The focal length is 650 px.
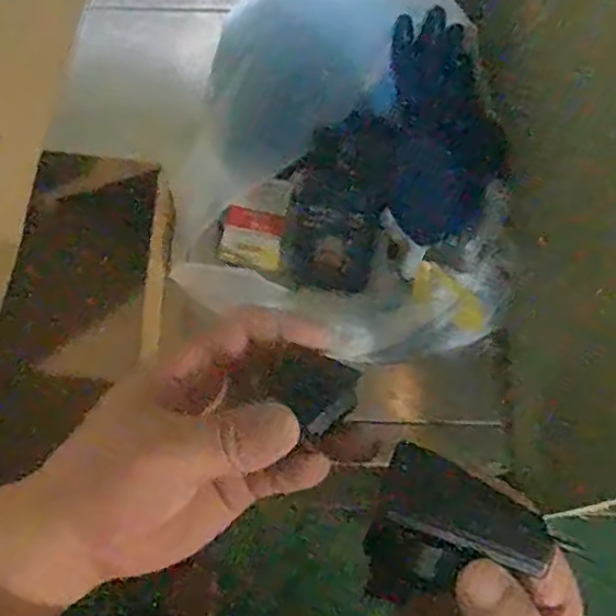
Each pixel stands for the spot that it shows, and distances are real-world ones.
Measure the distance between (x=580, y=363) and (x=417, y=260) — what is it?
0.177 meters

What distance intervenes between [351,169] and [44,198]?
29.0cm

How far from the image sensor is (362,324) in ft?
2.028

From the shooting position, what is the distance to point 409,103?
0.656 m

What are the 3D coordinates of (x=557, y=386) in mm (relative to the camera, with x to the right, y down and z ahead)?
(230, 73, 610)

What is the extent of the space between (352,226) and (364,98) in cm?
12.5

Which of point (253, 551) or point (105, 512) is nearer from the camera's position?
point (105, 512)

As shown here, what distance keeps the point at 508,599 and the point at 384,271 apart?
1.402ft

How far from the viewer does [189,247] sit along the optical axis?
63.2cm

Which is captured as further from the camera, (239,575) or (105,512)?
(239,575)

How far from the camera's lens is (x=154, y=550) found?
290 mm

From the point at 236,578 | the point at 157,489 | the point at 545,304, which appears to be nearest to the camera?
the point at 157,489

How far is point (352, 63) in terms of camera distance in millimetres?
655

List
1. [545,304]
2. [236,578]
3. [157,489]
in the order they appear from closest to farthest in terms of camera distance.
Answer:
[157,489] < [236,578] < [545,304]

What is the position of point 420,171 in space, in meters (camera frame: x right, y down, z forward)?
(0.109, -0.132, 0.649)

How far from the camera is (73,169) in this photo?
0.588m

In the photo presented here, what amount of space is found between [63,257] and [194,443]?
35.1cm

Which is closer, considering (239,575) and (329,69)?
(239,575)

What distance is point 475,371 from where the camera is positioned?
64.3cm

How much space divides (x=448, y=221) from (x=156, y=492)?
445mm

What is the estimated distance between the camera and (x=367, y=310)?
2.097ft

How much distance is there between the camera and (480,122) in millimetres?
641

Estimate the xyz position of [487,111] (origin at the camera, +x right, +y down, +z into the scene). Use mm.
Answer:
(170, -186, 639)
